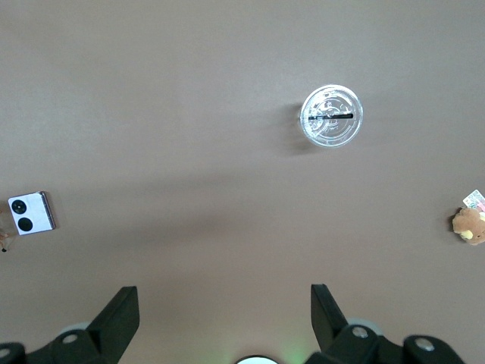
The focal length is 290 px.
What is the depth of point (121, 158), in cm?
61.3
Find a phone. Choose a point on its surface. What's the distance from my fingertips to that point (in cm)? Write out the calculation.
Where the fingertips would meet: at (225, 290), depth ≈ 16.4 cm
Phone: at (30, 214), depth ≈ 62.1 cm
Forward = object depth - fingertip depth = 62.1 - 16.4 = 45.7 cm
Right of the fingertips ≈ -44.6 cm
Down from the fingertips ≈ 0.8 cm
Straight-line distance = √(forward² + right² + down²) = √(45.7² + (-44.6)² + 0.8²) = 63.9 cm
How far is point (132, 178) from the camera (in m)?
0.621
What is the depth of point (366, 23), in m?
0.555
